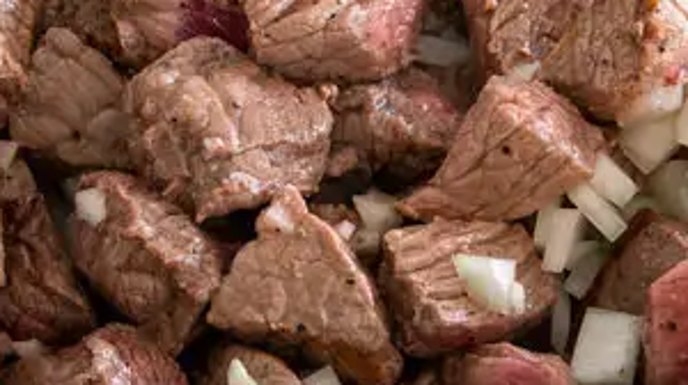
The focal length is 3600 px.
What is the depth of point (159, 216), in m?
0.587
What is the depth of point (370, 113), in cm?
60.2
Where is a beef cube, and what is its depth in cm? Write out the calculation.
Position in the image: (308, 296)
Edge pixels: (248, 241), (395, 383)
Size in the image = √((395 − 248)² + (383 − 241)²) = 204 px
Physical size ≈ 3.3 cm
Depth = focal length × physical size ÷ size in the image = 3600 × 3.3 ÷ 204 = 58.2 cm
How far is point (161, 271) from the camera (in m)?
0.582
